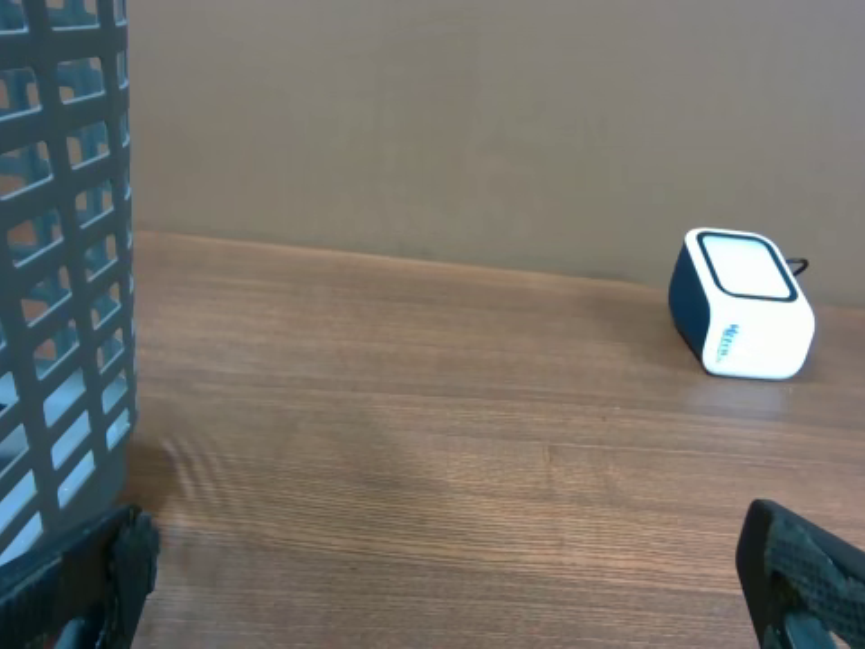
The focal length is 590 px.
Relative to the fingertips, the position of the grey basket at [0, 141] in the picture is higher.
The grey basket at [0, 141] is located 17 centimetres from the end effector's fingertips.
